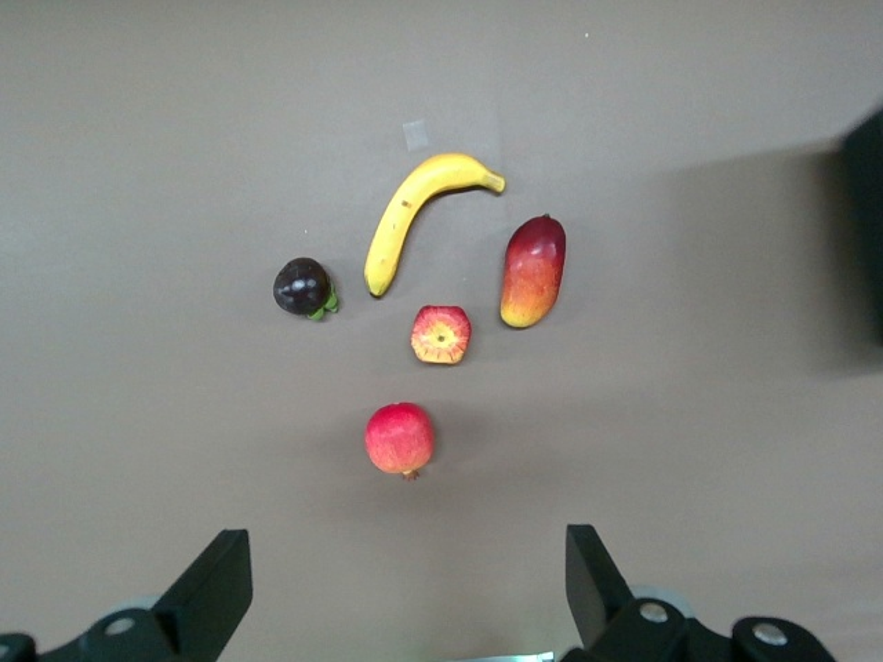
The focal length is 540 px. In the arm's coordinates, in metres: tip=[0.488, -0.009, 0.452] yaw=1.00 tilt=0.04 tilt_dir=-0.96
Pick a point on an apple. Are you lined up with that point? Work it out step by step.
Apple: at (442, 337)
Spot straight below the gripper: (442, 347)
Offset right in the image ≈ 0.000 m
Offset up in the image ≈ 0.011 m
Image right, in the arm's axes = (cos(yaw), sin(yaw)) = (cos(1.00), sin(1.00)) = (0.540, 0.841)
Image up, in the arm's axes = (-sin(yaw), cos(yaw)) = (-0.841, 0.540)
Move = offset right × image right + offset up × image up = 0.000 × (0.540, 0.841) + 0.011 × (-0.841, 0.540) = (-0.009, 0.006) m
Goal = tip + move = (0.488, -0.009) + (-0.009, 0.006) = (0.479, -0.003) m
Length of the move = √((-0.009)² + 0.006²) = 0.011 m
Lined up (within 0.02 m)? 0.011 < 0.02, so yes
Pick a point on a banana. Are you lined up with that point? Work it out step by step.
Banana: at (402, 214)
Spot straight below the gripper: (442, 347)
Offset right in the image ≈ -0.040 m
Offset up in the image ≈ 0.140 m
Image right, in the arm's axes = (cos(yaw), sin(yaw)) = (cos(1.00), sin(1.00)) = (0.540, 0.841)
Image up, in the arm's axes = (-sin(yaw), cos(yaw)) = (-0.841, 0.540)
Move = offset right × image right + offset up × image up = -0.040 × (0.540, 0.841) + 0.140 × (-0.841, 0.540) = (-0.139, 0.042) m
Goal = tip + move = (0.488, -0.009) + (-0.139, 0.042) = (0.349, 0.033) m
Length of the move = √((-0.139)² + 0.042²) = 0.145 m
Lined up (within 0.02 m)? 0.145 ≥ 0.02, so no
